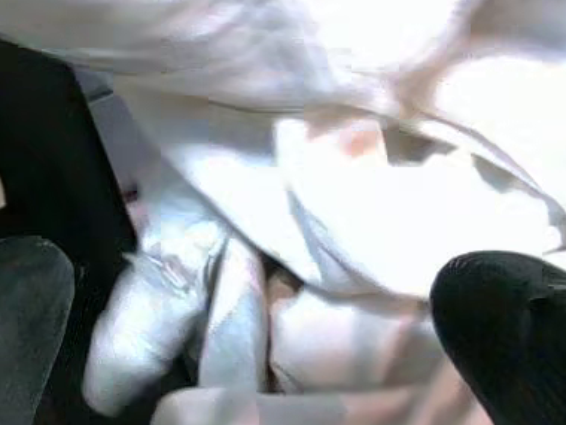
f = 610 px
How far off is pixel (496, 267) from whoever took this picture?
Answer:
Around 3.7 inches
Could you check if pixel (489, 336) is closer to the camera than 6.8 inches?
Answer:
Yes
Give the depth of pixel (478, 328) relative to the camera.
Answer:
Around 3.7 inches
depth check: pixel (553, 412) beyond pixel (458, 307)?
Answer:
No
